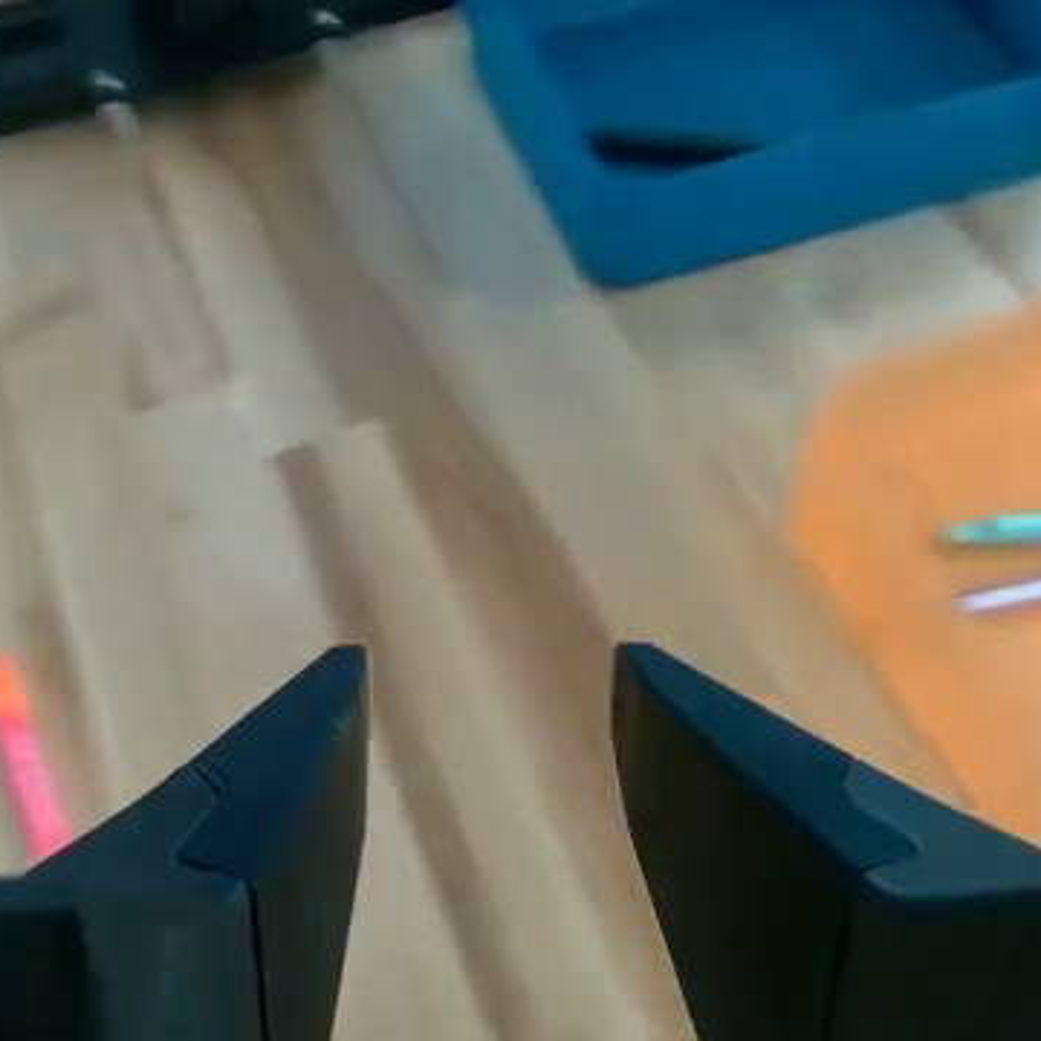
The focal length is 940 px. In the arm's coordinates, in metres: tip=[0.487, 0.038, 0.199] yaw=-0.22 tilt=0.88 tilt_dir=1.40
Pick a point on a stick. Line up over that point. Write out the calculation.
Stick: at (15, 759)
Where the gripper would land: (490, 911)
Gap right in the image ≈ -0.156 m
Gap up in the image ≈ 0.047 m
Image right, in the arm's axes = (cos(yaw), sin(yaw)) = (cos(-0.22), sin(-0.22)) = (0.976, -0.218)
Image up, in the arm's axes = (-sin(yaw), cos(yaw)) = (0.218, 0.976)
Move = gap right × image right + gap up × image up = -0.156 × (0.976, -0.218) + 0.047 × (0.218, 0.976) = (-0.142, 0.080) m
Goal = tip + move = (0.487, 0.038) + (-0.142, 0.080) = (0.345, 0.118) m
Length of the move = √((-0.142)² + 0.080²) = 0.163 m
Lined up before the move (within 0.02 m)? 0.163 ≥ 0.02, so no
